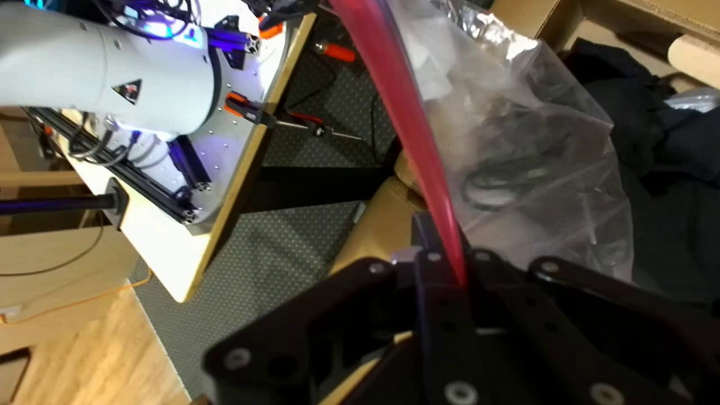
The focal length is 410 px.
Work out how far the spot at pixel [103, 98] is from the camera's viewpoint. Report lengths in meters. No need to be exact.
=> 0.53 m
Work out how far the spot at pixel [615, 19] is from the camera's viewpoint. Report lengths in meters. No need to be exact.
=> 0.47 m
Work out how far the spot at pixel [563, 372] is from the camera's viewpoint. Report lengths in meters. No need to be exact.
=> 0.08 m
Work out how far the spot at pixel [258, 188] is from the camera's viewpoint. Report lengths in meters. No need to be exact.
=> 0.79 m
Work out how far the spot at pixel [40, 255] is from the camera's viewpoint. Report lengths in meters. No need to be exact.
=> 1.81 m
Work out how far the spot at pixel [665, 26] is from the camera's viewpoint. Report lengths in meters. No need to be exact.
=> 0.38 m
